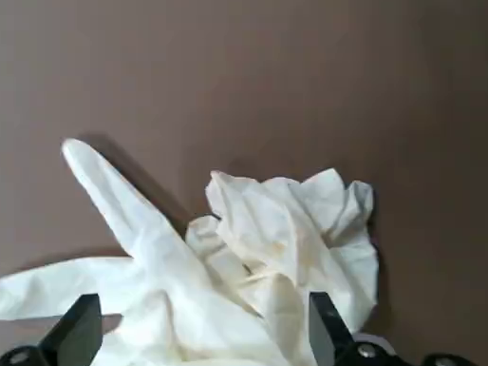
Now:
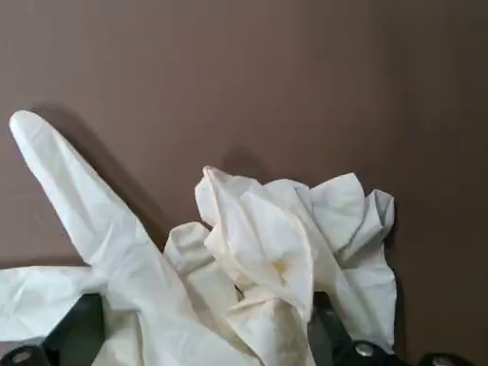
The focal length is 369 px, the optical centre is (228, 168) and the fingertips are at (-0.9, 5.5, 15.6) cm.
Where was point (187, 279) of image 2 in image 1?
[206, 261]
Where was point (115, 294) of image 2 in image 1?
[150, 276]
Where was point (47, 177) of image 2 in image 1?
[94, 188]
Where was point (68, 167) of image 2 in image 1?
[109, 181]
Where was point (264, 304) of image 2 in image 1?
[267, 278]
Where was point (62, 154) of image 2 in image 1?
[103, 171]
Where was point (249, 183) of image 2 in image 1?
[249, 182]
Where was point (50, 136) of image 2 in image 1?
[94, 157]
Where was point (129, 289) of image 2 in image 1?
[161, 271]
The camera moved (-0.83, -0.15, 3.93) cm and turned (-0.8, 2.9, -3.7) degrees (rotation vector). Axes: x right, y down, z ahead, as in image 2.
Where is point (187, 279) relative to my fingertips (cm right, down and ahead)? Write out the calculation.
Same point in image 1: (206, 261)
Lens distortion: small
Without the rotation = (206, 261) rotated by (0.8, -2.9, 3.7) degrees = (181, 254)
Disparity in y = 254 - 279 = -25 px
Pixels from centre = 254 - 168 = 86 px
Depth = (focal length · move down - pixels from centre · move ahead) / disparity = (369 · (-0.15) - 86 · 3.93) / (-25) = (-55.35 - 337.98) / (-25) = -393.33 / (-25) = 15.7 cm
Right of the camera = (x - centre x) · depth / focal length = (187 - 228) · 15.7 / 369 = -1.7 cm
Down from the camera = (y - centre y) · depth / focal length = (279 - 168) · 15.7 / 369 = 4.7 cm
From the fingertips = (right, down, depth) - fingertips = (-1.7, 4.7, 15.7) - (-0.9, 5.5, 15.6) = (-0.8, -0.8, 0.1) cm
Between the fingers? yes
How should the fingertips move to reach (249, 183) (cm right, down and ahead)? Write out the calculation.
Same point in image 1: (249, 182)
Lens distortion: small
Without the rotation = (249, 182) rotated by (0.8, -2.9, 3.7) degrees = (230, 178)
Disparity in x = 230 - 249 = -19 px
Pixels from centre = 230 - 228 = 2 px
Depth = (focal length · move right - pixels from centre · move ahead) / disparity = (369 · (-0.83) - 2 · 3.93) / (-19) = (-306.27 - 7.86) / (-19) = -314.13 / (-19) = 16.5 cm
Right of the camera = (x - centre x) · depth / focal length = (249 - 228) · 16.5 / 369 = 0.9 cm
Down from the camera = (y - centre y) · depth / focal length = (183 - 168) · 16.5 / 369 = 0.7 cm
From the fingertips = (right, down, depth) - fingertips = (0.9, 0.7, 16.5) - (-0.9, 5.5, 15.6) = (1.8, -4.8, 0.9) cm
Between the fingers? no
